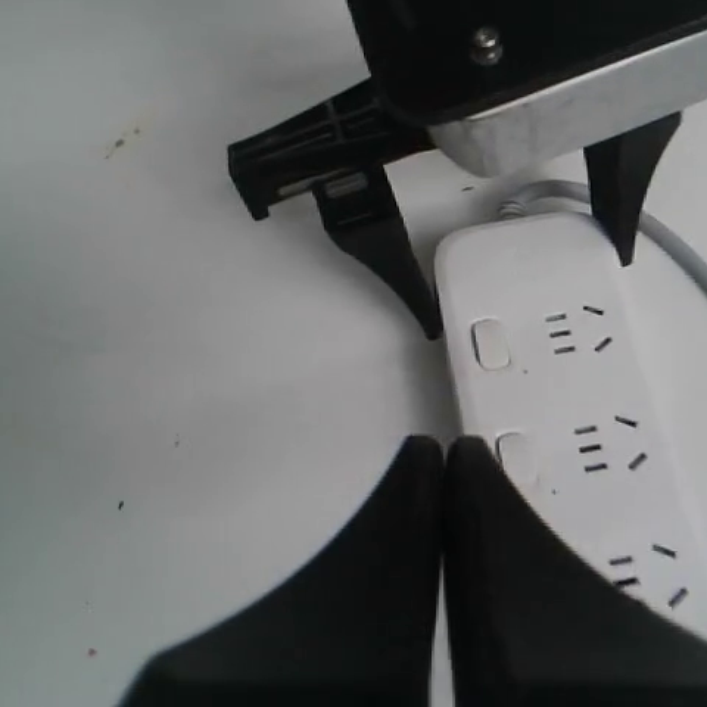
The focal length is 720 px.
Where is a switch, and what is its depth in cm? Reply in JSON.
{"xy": [489, 342], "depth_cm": 25.8}
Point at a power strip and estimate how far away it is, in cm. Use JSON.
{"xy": [551, 389], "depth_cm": 25.2}
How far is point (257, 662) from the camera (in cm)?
5.5
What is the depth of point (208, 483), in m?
0.273
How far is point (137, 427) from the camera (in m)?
0.283
